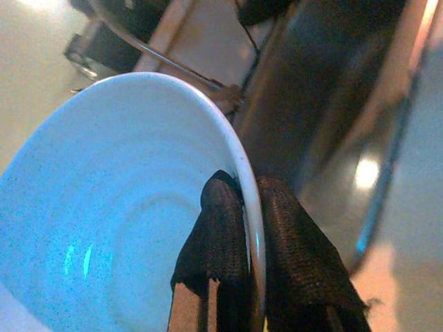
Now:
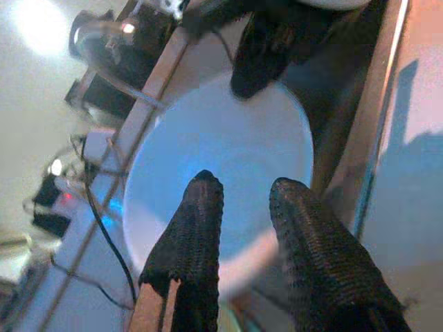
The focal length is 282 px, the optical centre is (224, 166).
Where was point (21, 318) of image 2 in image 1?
hidden
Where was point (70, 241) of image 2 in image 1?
hidden
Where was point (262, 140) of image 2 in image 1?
moved
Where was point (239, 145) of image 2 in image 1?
moved
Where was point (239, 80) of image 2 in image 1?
moved
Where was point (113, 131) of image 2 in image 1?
hidden
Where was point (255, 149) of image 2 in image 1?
moved
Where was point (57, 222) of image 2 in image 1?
hidden
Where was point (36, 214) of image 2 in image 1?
hidden
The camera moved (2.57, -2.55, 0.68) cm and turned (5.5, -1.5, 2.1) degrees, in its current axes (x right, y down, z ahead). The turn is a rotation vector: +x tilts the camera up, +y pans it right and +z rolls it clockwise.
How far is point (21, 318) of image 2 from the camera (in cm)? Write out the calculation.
Same point in image 1: hidden, so can't triangulate
Estimated depth ≈ 47.7 cm
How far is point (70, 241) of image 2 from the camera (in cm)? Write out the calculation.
Same point in image 1: hidden, so can't triangulate
Estimated depth ≈ 52.4 cm
